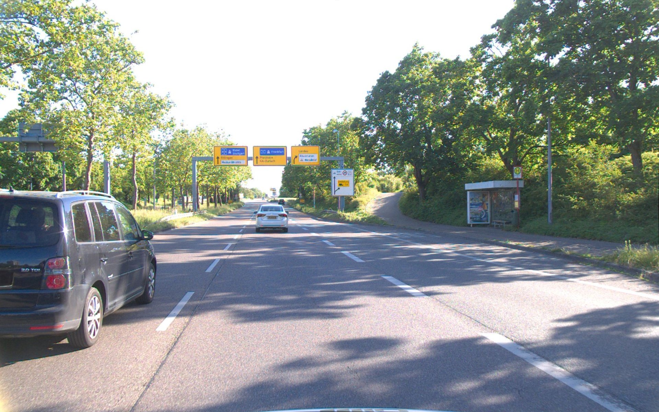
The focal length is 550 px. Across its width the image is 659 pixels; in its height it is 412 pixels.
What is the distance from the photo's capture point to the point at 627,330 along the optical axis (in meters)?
6.63

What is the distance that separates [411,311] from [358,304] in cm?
92

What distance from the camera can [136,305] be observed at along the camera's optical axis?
26.0 feet

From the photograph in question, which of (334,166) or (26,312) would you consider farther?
(334,166)

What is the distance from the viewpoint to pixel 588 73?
2081cm

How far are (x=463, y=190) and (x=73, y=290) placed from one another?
34.3m

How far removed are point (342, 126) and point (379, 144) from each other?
20.2m

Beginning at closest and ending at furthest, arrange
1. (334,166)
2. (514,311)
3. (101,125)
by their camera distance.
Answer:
(514,311) < (101,125) < (334,166)

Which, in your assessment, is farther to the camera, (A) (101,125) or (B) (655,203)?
(A) (101,125)

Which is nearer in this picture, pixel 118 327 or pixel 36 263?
pixel 36 263

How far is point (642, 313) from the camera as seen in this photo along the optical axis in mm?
7625

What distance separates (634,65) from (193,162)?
5059 cm

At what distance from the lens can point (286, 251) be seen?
1738cm

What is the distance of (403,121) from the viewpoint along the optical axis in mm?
36792

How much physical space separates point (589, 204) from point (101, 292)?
21340 millimetres

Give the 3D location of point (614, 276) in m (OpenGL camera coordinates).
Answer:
(5.91, -1.48, -11.70)

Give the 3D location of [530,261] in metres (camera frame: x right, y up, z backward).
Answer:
(5.27, -1.51, -14.97)

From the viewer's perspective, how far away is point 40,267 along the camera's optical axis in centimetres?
481

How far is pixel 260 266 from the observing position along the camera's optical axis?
43.5 ft

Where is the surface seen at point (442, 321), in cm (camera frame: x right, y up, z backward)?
(138, -147, -715)

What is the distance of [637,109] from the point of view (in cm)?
2231

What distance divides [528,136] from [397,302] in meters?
26.6

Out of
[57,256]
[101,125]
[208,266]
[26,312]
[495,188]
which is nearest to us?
[26,312]
